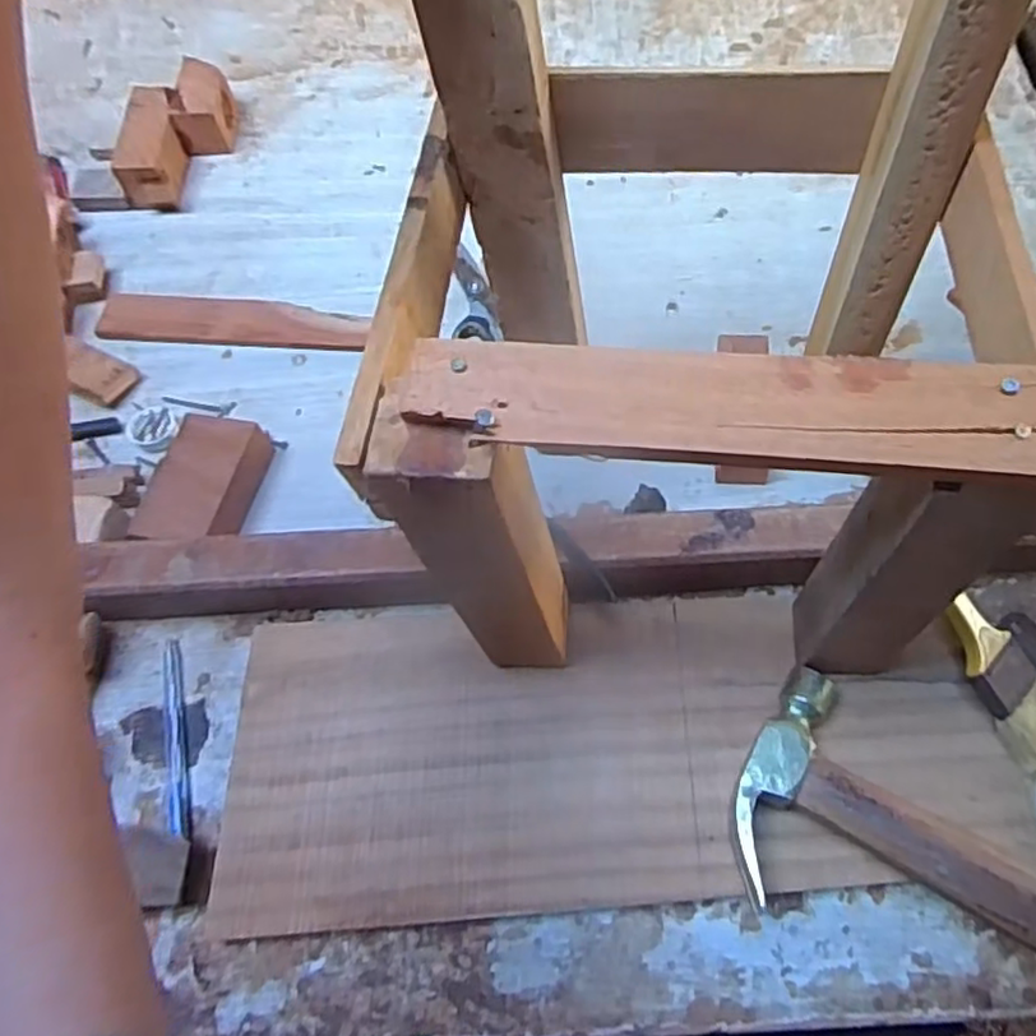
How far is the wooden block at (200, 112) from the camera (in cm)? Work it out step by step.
Edge pixels: (198, 58), (205, 156)
True size ≈ 8.2 cm
Size in the image = sqrt((205 - 198)^2 + (156 - 58)^2) = 98 px
Focal length ≈ 790 px
Depth = focal length * true size / size in the image = 790 * 8.2 / 98 = 66.1 cm
